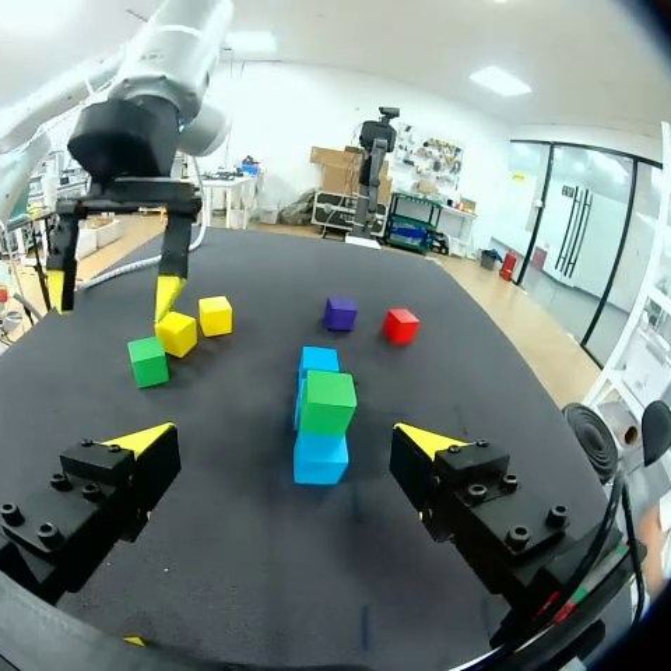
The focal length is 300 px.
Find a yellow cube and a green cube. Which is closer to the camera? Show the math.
Yellow cube: pixel (217, 313), depth ~ 29.8 cm
Green cube: pixel (329, 404), depth ~ 16.7 cm
Comparison: 16.7 < 29.8
Closer to the camera: green cube
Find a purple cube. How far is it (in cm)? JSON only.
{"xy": [340, 311], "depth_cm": 33.7}
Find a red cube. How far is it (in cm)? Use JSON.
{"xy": [400, 327], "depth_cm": 33.2}
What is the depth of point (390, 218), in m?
3.76
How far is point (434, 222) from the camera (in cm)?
393.8
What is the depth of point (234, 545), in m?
0.13
